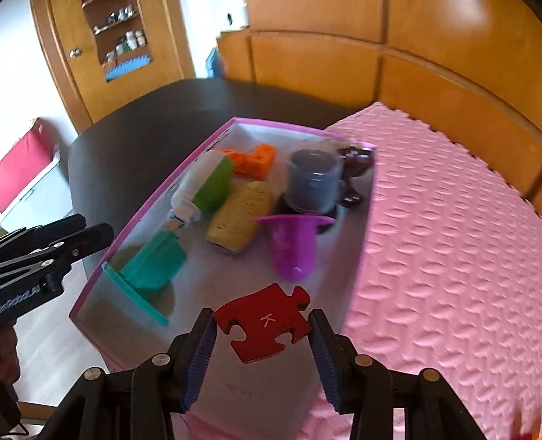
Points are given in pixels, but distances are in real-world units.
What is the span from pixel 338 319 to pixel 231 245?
9.7 centimetres

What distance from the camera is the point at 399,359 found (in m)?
0.135

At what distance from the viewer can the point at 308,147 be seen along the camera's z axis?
0.179m

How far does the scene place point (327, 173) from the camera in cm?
16.5

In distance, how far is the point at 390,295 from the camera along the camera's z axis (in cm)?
16.9

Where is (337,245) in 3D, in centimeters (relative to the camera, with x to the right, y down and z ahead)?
(5.6, 2.1, 19.5)

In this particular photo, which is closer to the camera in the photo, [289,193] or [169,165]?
[289,193]

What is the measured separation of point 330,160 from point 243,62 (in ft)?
2.136

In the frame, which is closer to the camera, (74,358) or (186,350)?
(186,350)

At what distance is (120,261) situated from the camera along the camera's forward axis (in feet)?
0.571

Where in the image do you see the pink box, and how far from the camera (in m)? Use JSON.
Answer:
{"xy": [142, 216], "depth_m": 0.198}

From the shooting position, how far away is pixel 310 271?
0.537 ft

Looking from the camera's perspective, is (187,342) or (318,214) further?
(318,214)

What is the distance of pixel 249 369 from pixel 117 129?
666 mm

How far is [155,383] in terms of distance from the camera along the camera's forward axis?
2.14 inches

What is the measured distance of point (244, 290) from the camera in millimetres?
172

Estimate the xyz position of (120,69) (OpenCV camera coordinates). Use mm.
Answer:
(-1185, -1285, 1380)

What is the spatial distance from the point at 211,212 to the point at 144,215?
0.209 ft
